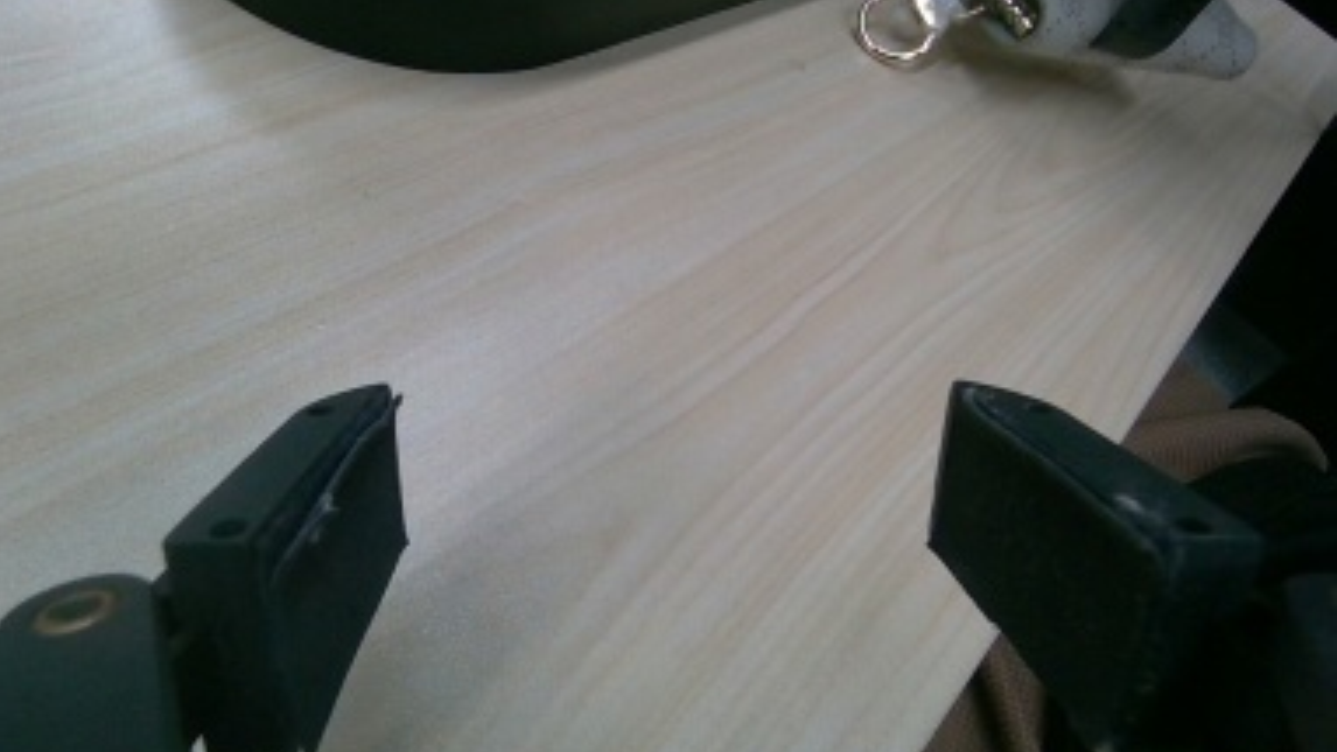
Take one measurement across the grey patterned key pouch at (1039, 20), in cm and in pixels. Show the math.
Physical size ≈ 14.5 cm
Endpoints: (859, 20), (1237, 20)
Size in pixels = 1237 − 859 = 378 px
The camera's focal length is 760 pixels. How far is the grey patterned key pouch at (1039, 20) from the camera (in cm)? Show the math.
Distance from the camera = focal length × physical size / size in pixels = 760 × 14.5 / 378 = 29.2 cm
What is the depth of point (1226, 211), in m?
0.29
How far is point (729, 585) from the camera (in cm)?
15.3
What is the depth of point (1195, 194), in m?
0.29
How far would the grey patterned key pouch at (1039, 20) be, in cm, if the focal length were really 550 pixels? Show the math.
Distance from the camera = focal length × physical size / size in pixels = 550 × 14.5 / 378 = 21.1 cm
